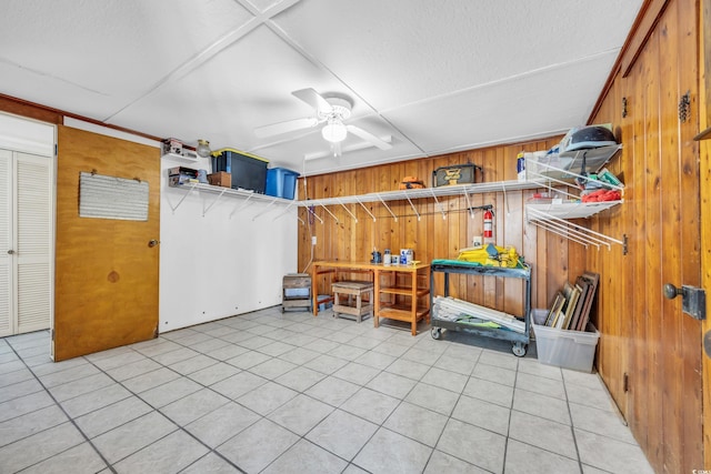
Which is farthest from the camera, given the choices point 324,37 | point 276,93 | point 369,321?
point 369,321

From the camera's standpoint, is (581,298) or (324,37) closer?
(324,37)

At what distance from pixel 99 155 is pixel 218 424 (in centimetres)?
284

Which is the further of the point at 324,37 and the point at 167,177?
the point at 167,177

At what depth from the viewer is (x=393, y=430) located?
164 cm

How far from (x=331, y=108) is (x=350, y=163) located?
217 centimetres

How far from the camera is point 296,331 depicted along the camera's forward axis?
343 centimetres

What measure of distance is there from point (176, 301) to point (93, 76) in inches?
96.3

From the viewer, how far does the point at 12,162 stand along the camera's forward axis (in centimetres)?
325

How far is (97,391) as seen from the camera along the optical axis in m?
2.06

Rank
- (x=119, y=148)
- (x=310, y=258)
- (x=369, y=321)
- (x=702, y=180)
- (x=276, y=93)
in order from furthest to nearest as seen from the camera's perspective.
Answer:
1. (x=310, y=258)
2. (x=369, y=321)
3. (x=119, y=148)
4. (x=276, y=93)
5. (x=702, y=180)

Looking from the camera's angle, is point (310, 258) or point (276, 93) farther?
point (310, 258)

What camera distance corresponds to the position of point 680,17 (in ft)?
3.68

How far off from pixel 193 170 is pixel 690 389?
13.5 ft

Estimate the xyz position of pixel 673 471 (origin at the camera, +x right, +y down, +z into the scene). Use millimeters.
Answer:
(1332, 981, 1156)

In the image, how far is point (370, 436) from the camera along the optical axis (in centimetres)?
159

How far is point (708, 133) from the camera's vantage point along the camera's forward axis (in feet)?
2.64

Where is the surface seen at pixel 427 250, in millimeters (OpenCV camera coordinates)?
(1001, 186, 3861)

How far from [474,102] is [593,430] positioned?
2421 mm

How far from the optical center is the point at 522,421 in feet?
5.67

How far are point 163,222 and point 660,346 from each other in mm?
4268

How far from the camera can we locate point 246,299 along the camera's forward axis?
4270mm

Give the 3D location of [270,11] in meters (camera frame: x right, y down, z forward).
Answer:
(-0.43, -1.14, 1.40)
